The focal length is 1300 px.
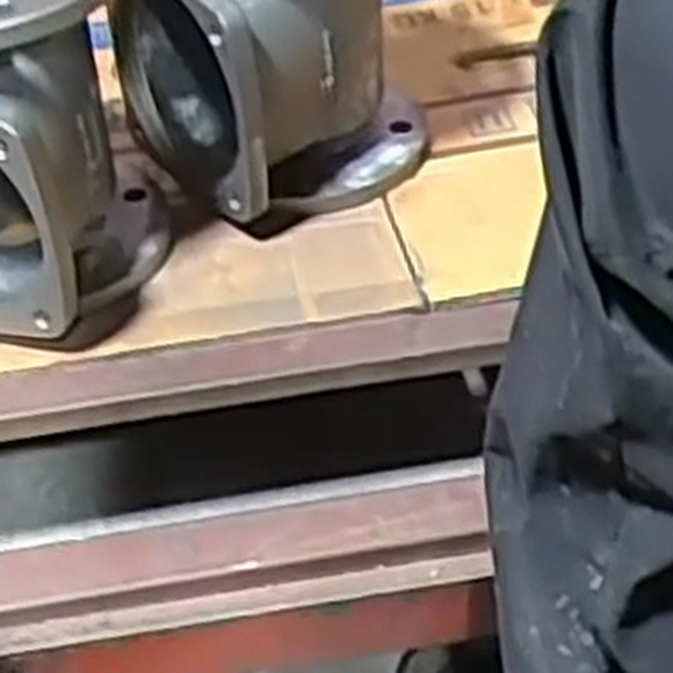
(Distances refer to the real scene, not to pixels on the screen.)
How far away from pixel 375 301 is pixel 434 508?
0.175 m

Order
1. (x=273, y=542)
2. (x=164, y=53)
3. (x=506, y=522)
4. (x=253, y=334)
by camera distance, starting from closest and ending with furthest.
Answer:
(x=506, y=522)
(x=273, y=542)
(x=253, y=334)
(x=164, y=53)

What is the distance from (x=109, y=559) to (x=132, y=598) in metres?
0.023

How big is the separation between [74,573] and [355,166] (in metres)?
0.372

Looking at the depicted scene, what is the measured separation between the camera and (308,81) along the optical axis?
81.6cm

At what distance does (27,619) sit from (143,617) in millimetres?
57

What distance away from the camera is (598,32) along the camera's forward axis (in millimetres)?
397

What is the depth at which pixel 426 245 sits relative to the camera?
0.839 meters

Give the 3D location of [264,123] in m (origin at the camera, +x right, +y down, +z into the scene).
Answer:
(-0.044, -0.129, 0.804)

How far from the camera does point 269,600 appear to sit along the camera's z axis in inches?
25.54

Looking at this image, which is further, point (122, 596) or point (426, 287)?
point (426, 287)

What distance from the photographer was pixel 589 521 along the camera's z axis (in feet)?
1.559

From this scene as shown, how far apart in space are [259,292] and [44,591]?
25.0cm

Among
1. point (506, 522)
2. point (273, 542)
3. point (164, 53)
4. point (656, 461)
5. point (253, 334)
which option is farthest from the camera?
point (164, 53)

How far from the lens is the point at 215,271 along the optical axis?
822 mm

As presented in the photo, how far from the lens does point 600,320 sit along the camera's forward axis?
406mm

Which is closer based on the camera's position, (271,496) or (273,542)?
(273,542)

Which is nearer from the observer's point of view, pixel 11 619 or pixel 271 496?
pixel 11 619

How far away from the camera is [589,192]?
40.5 centimetres

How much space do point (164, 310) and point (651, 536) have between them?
0.418 meters

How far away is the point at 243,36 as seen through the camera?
2.510ft

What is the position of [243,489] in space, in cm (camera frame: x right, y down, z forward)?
(-6.1, 10.0, 84.4)

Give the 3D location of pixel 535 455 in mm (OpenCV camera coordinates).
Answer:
(72, 44, 474)
